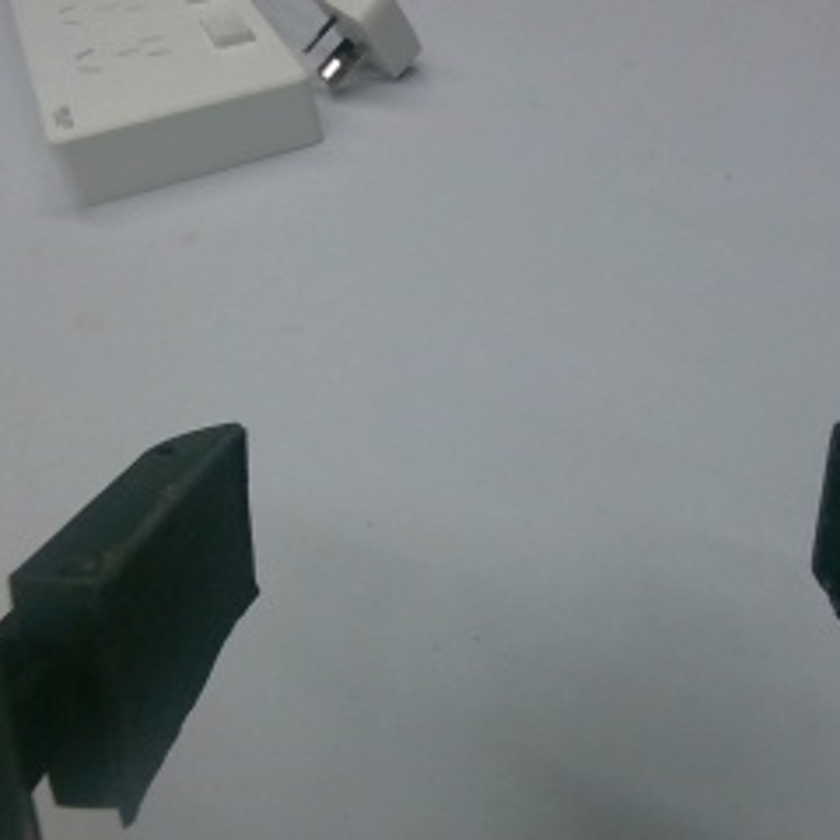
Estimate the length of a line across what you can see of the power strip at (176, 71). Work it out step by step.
True size ~ 8.1 cm
Opposite edges: (45, 104), (282, 45)
Apparent size = sqrt((282 - 45)**2 + (104 - 45)**2) = 244 px
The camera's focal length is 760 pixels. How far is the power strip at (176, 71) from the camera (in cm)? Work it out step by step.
Depth = focal length * true size / apparent size = 760 * 8.1 / 244 = 25.2 cm
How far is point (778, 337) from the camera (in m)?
0.20
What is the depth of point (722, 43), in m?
0.31
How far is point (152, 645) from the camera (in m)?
0.07
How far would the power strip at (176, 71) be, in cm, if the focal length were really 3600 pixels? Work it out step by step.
Depth = focal length * true size / apparent size = 3600 * 8.1 / 244 = 119.5 cm
